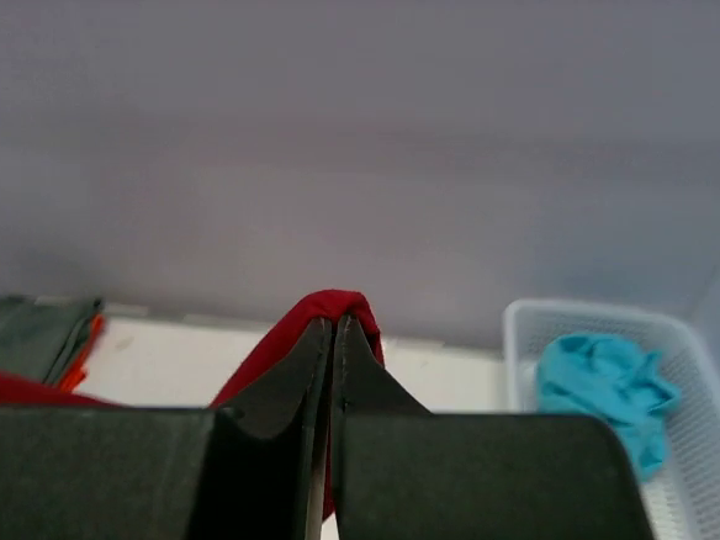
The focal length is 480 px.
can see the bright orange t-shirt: yes
